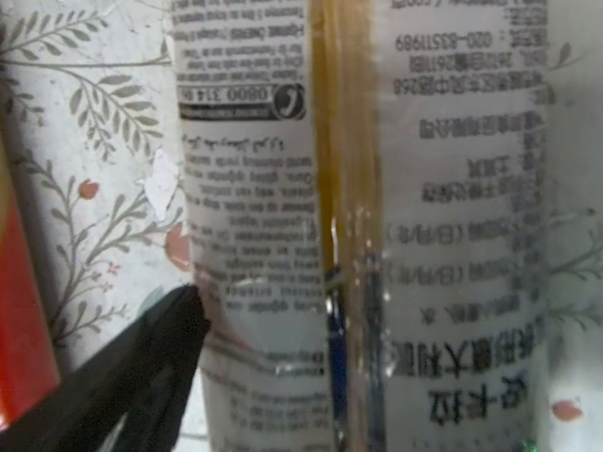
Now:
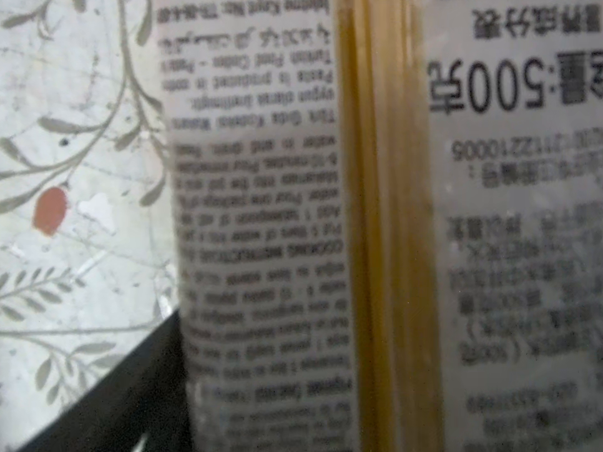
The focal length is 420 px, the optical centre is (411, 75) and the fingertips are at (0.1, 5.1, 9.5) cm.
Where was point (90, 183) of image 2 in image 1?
out of view
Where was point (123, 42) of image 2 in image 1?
out of view
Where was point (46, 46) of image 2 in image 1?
out of view
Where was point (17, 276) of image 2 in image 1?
[56, 17]
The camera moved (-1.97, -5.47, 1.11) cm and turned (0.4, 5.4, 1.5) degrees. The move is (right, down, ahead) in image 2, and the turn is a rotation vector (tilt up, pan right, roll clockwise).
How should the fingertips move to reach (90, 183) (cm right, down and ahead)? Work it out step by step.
Match in image 1: out of view, so can't triangulate
Depth by eye ≈ 9.4 cm
Right of the camera = (x - centre x) * depth / focal length = (90 - 411) * 9.4 / 420 = -7.2 cm
Down from the camera = (y - centre y) * depth / focal length = (183 - 75) * 9.4 / 420 = 2.4 cm
Offset = (right, down, depth) - fingertips = (-7.2, 2.4, 9.4) - (0.1, 5.1, 9.5) = (-7.3, -2.7, -0.1) cm
Between the fingers? no
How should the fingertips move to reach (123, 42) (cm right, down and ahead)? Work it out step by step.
Match in image 1: out of view, so can't triangulate
Depth by eye ≈ 9.3 cm
Right of the camera = (x - centre x) * depth / focal length = (123 - 411) * 9.3 / 420 = -6.4 cm
Down from the camera = (y - centre y) * depth / focal length = (42 - 75) * 9.3 / 420 = -0.7 cm
Offset = (right, down, depth) - fingertips = (-6.4, -0.7, 9.3) - (0.1, 5.1, 9.5) = (-6.5, -5.8, -0.2) cm
Between the fingers? no
